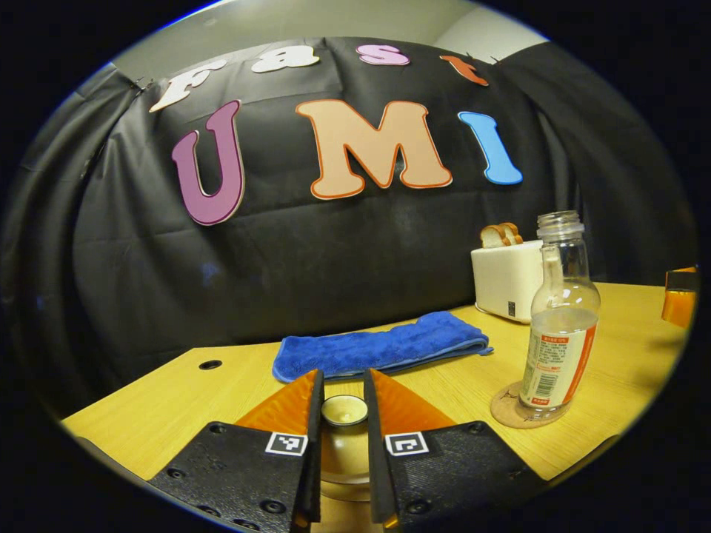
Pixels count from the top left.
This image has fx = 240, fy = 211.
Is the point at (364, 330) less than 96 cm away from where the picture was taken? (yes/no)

yes

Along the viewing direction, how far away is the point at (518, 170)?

54.4 cm

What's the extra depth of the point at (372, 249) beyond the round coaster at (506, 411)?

37.0 cm

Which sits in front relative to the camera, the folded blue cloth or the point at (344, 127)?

the folded blue cloth

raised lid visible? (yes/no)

no

